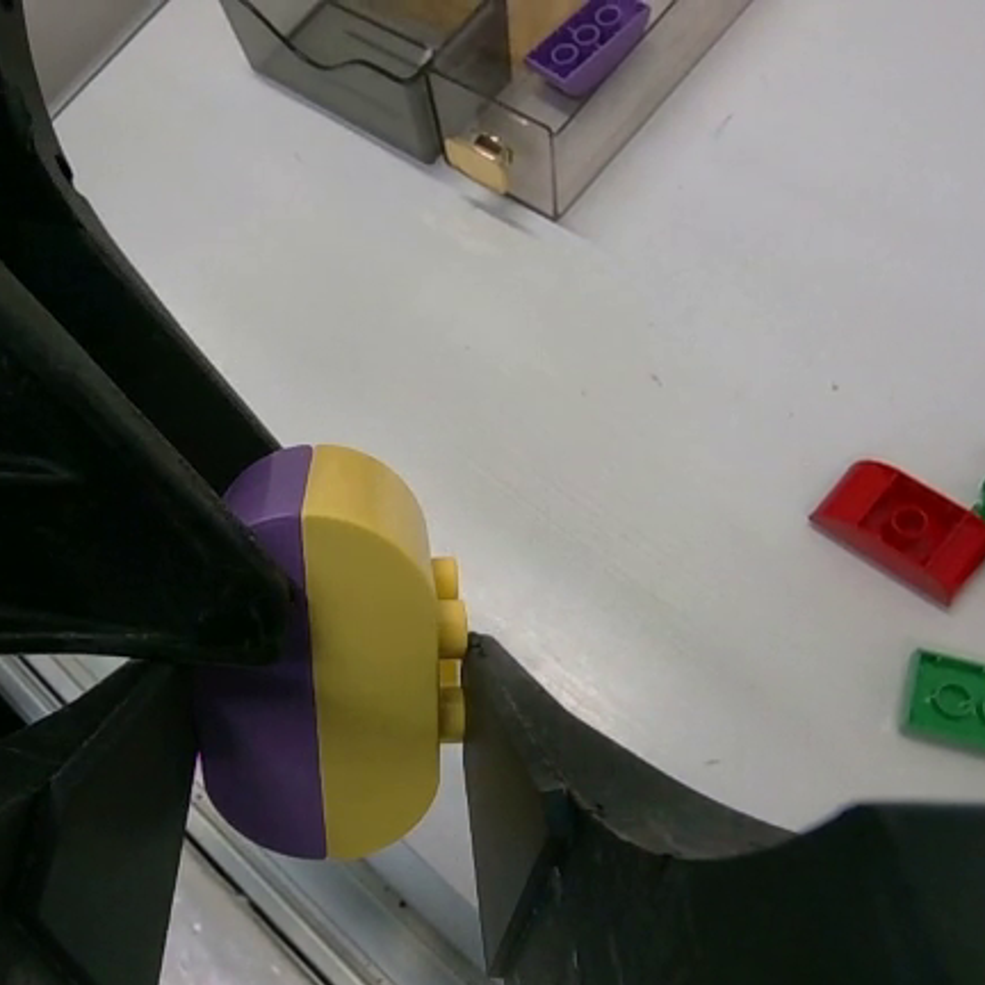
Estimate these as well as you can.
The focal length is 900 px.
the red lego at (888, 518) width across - 3.6 cm
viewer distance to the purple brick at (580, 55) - 47.8 cm
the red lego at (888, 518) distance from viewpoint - 35.9 cm
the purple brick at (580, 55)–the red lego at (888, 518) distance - 29.5 cm
